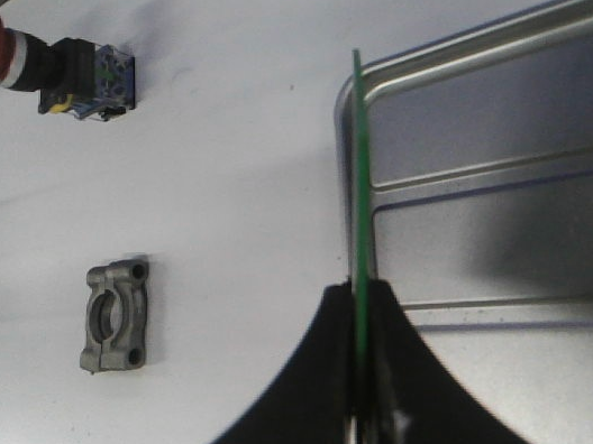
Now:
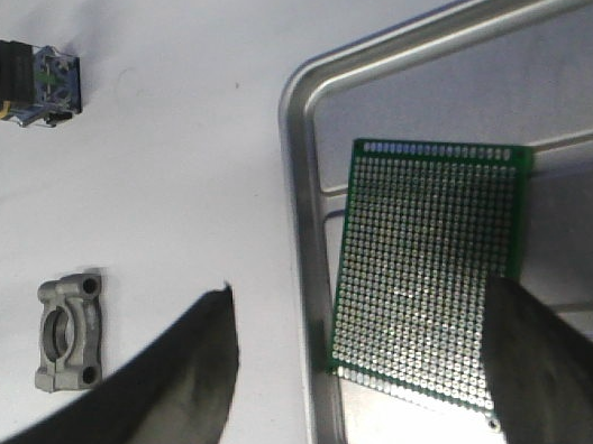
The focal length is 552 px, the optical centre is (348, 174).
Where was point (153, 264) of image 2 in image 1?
[201, 252]
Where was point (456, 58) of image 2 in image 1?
[507, 67]
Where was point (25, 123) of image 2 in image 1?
[81, 116]
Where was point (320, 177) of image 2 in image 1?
[371, 173]
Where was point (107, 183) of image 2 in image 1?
[158, 175]
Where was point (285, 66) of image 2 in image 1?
[339, 71]
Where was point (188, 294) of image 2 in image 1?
[235, 281]
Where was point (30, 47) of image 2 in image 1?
[93, 45]
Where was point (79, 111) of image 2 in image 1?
[132, 107]
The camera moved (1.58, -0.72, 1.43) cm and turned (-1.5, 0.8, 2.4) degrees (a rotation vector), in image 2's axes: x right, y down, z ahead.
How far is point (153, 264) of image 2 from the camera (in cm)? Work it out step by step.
Match in image 1: (201, 252)
Lens distortion: small
With the camera's turn undone = (201, 252) rotated by (1.5, -0.8, -2.4) degrees = (196, 244)
Disparity in x = 196 - 153 = 43 px
Pixels from centre = 196 - 348 = -152 px
Depth = (focal length * move right - pixels from centre * move ahead) / disparity = (552 * 1.58 - (-152) * 1.43) / 43 = (872.16 - (-217.36)) / 43 = 1089.52 / 43 = 25.3 cm
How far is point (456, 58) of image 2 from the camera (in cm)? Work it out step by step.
Match in image 1: (507, 67)
Lens distortion: small
With the camera's turn undone = (507, 67) rotated by (1.5, -0.8, -2.4) degrees = (495, 46)
Disparity in x = 495 - 456 = 39 px
Pixels from centre = 495 - 348 = 147 px
Depth = (focal length * move right - pixels from centre * move ahead) / disparity = (552 * 1.58 - 147 * 1.43) / 39 = (872.16 - 210.21) / 39 = 661.95 / 39 = 17.0 cm
